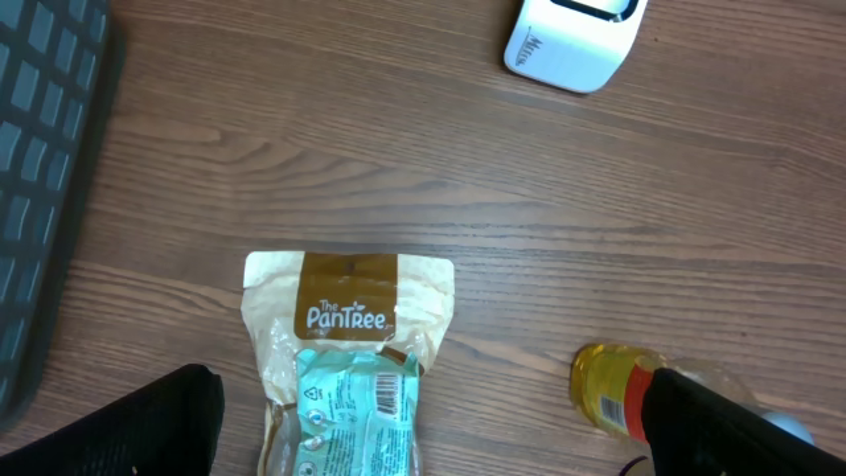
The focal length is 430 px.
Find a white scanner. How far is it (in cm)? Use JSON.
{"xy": [571, 40], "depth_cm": 32.4}
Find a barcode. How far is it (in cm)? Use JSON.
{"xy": [386, 378], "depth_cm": 27.1}
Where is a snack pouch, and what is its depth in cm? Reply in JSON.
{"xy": [348, 312], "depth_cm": 29.7}
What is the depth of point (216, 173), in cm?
34.0
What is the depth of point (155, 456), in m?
0.078
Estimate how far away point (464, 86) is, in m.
0.371
